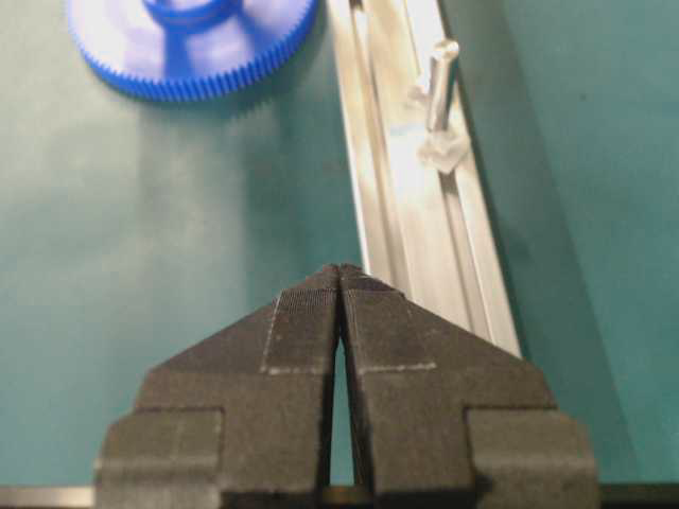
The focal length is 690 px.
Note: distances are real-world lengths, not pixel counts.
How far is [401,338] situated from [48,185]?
0.320 m

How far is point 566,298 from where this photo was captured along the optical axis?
1.074 feet

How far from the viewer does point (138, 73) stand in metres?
0.388

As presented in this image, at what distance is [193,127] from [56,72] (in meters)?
0.097

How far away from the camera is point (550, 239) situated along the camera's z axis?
341 mm

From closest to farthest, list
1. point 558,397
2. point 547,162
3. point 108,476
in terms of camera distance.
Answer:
point 108,476
point 558,397
point 547,162

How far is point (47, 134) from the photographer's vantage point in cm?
39.0

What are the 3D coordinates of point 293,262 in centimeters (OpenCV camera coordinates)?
(-2.1, -0.1, 34.4)

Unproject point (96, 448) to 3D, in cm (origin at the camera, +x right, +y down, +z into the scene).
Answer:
(-10.8, 8.3, 31.1)

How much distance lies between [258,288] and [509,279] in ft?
0.402

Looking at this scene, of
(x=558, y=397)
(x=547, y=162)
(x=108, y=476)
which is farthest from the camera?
(x=547, y=162)

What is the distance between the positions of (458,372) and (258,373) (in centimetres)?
2.7

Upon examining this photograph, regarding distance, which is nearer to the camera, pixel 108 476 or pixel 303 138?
pixel 108 476

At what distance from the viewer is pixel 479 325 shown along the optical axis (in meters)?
0.308

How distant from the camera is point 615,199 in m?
0.349

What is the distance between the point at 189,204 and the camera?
364 mm

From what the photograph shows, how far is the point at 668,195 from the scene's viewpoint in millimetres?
348

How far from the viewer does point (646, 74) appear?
382mm

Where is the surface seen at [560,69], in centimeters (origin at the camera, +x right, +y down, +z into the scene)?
(12.7, -11.0, 38.7)

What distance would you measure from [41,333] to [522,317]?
0.232 m

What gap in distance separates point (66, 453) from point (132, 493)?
260mm

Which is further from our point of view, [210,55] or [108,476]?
[210,55]
